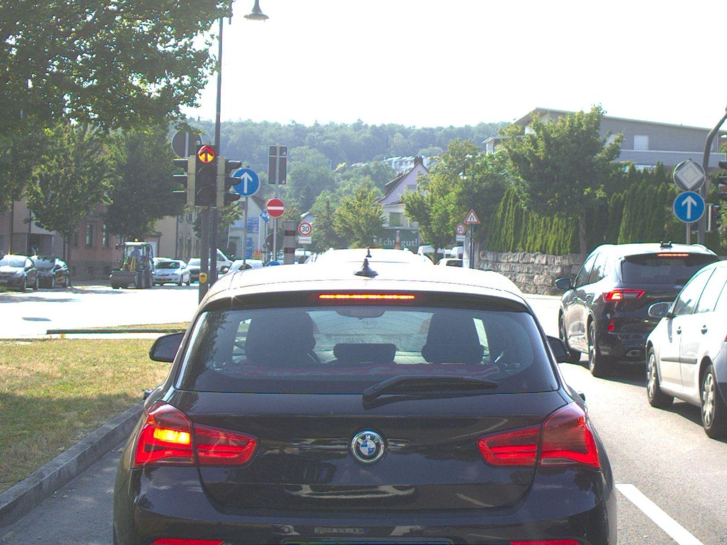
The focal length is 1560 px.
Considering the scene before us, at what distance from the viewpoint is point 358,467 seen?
486 centimetres

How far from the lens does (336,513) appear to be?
15.8 ft

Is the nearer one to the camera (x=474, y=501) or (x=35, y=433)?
(x=474, y=501)

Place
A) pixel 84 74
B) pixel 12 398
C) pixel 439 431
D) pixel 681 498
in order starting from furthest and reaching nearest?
pixel 84 74 > pixel 12 398 > pixel 681 498 > pixel 439 431

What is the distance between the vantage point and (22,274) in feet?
215

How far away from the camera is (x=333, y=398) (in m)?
5.00

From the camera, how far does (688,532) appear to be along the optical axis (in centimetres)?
853

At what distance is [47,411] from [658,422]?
5.39m

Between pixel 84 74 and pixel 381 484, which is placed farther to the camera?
pixel 84 74

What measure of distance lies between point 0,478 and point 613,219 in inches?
2240

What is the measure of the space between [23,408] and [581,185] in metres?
49.6

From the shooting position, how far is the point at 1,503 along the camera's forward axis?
8.52 meters

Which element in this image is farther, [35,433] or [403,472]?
[35,433]

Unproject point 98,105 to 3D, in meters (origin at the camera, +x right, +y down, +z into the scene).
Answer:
(-2.89, -1.81, 17.01)

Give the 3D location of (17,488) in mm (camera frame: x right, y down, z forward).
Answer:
(-2005, 1246, 9040)

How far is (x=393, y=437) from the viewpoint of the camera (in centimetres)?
481

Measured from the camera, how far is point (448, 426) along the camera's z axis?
495cm

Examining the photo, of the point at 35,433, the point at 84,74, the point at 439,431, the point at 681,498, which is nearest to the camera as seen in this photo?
the point at 439,431

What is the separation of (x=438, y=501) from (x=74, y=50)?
469 inches

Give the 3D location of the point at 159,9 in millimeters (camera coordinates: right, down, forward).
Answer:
(-2139, -2739, 16297)

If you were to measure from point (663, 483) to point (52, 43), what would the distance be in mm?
8131

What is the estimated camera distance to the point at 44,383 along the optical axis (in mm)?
16187

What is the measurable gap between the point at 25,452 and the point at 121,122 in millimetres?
7766
